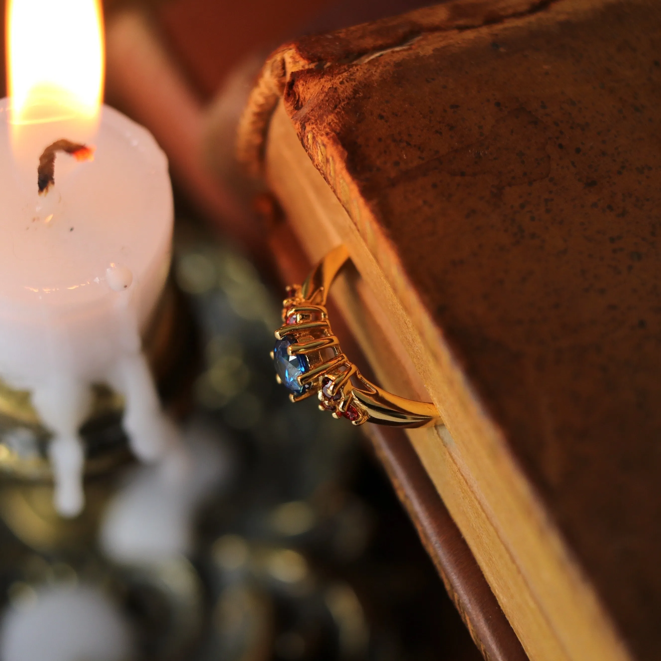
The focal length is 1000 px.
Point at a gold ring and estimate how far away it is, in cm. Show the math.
Location: (328, 361)
Edges: (287, 287), (381, 423)
Apparent size = √((381 - 287)² + (423 - 287)²) = 165 px
Actual size ≈ 1.8 cm
Distance = focal length · actual size / apparent size = 1000 · 1.8 / 165 = 10.9 cm
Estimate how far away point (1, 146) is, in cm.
10.8
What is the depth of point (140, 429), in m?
0.125
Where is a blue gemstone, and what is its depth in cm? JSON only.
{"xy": [289, 365], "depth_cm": 10.9}
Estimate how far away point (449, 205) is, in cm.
9.8
